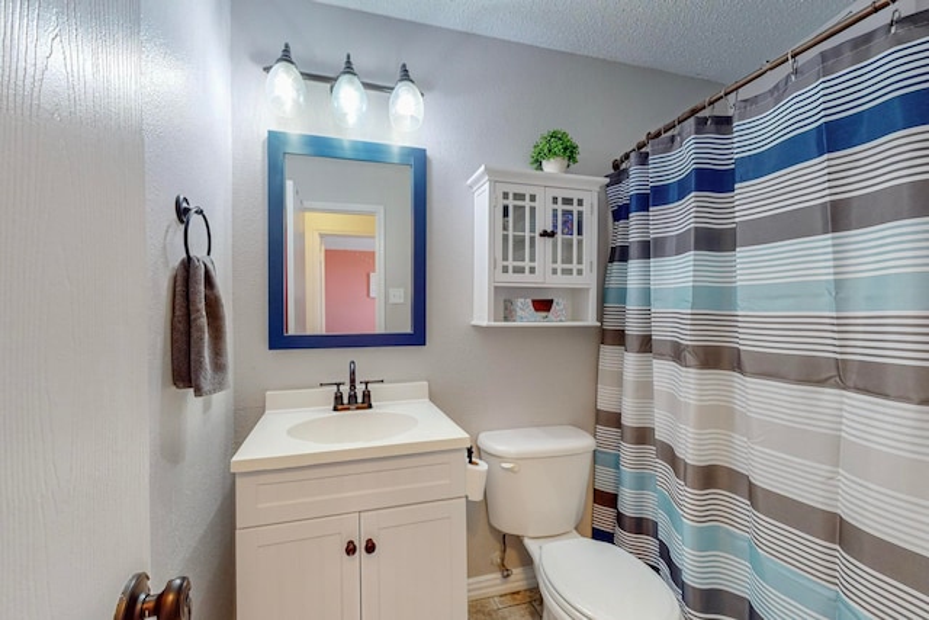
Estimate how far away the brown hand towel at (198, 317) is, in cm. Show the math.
Endpoints: (199, 256), (198, 397)
Physical size ≈ 33.2 cm
Size in the image = √((199 − 198)² + (397 − 256)²) = 141 px
Focal length ≈ 380 px
Depth = focal length × physical size / size in the image = 380 × 33.2 / 141 = 89.5 cm
